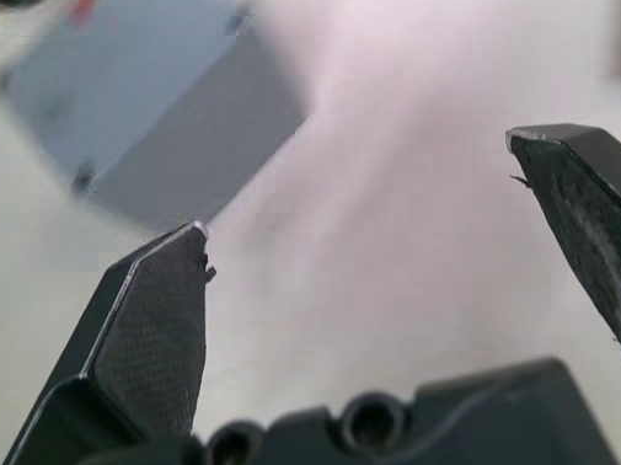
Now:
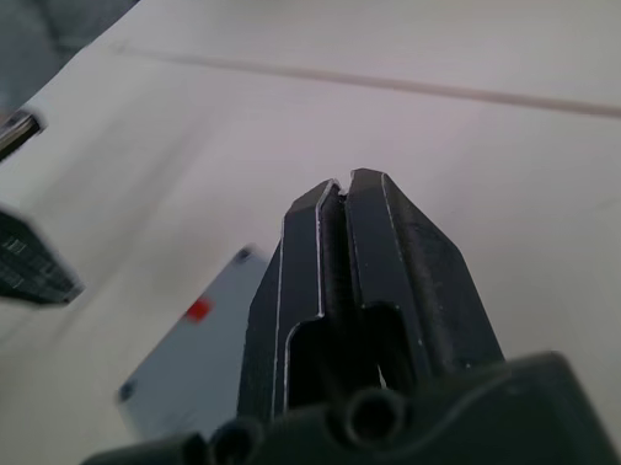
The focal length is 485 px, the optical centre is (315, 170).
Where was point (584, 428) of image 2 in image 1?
on the gripper
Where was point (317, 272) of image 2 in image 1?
on the gripper
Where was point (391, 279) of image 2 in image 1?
on the gripper
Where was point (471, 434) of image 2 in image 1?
on the gripper
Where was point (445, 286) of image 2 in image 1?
on the gripper
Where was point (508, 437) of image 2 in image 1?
on the gripper
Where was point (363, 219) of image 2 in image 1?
on the gripper
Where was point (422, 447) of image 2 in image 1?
on the gripper
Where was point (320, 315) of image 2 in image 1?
on the gripper
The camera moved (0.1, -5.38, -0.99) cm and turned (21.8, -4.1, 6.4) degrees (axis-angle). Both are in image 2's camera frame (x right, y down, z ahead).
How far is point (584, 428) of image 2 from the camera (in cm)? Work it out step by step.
In image 1: it moves with the camera, so can't triangulate
Depth ≈ 4.6 cm
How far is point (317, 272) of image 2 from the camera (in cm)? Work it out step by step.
In image 1: it moves with the camera, so can't triangulate
Depth ≈ 6.9 cm
